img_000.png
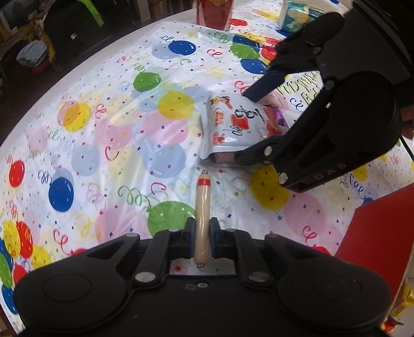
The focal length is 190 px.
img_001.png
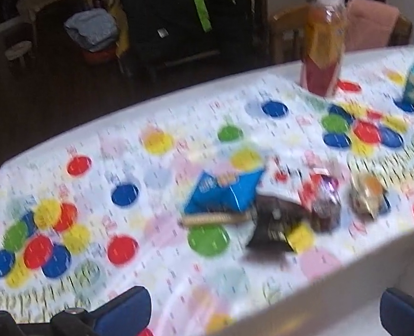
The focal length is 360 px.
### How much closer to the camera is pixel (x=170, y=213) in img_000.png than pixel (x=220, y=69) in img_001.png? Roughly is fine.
1966 mm.

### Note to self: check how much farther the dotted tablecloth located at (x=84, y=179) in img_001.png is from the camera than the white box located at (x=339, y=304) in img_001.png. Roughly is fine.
227 mm.

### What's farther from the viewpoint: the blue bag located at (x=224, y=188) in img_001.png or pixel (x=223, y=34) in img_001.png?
Pixel (x=223, y=34) in img_001.png.

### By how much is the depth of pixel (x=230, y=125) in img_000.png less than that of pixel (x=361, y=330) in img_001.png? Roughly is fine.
123 mm.

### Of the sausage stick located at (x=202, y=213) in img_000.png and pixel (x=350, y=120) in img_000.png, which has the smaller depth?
Pixel (x=350, y=120) in img_000.png.

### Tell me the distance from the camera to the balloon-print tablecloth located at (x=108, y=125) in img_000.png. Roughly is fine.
206 mm.

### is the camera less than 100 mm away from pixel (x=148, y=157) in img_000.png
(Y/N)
N.

